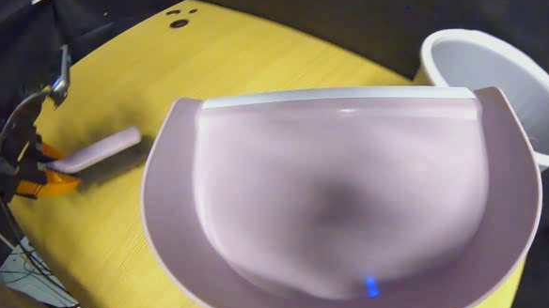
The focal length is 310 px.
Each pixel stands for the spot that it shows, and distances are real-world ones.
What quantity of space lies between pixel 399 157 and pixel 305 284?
9.6cm

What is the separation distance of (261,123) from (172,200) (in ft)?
0.239

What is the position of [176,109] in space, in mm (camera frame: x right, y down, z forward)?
(-63, -32, 182)

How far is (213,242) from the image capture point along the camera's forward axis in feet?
0.541

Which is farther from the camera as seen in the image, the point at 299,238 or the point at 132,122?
the point at 132,122

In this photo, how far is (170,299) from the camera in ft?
1.121

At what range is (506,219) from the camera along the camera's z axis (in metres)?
0.111

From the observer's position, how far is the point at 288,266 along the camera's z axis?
150 mm

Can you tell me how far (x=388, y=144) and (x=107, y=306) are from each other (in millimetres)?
435

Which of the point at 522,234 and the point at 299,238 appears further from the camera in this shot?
the point at 299,238

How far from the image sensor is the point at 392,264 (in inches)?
5.39

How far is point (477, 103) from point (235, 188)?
15.8 cm

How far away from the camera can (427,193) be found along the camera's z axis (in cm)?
14.8

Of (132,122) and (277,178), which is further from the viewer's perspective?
(132,122)

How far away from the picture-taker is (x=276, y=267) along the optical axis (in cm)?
15.1

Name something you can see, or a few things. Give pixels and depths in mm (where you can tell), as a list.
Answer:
- bin (542,111): 298 mm
- lilac dustpan (344,197): 161 mm
- broom (94,150)

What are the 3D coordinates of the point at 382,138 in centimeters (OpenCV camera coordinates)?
(6.1, -1.1, 16.3)

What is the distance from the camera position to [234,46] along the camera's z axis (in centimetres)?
63.0
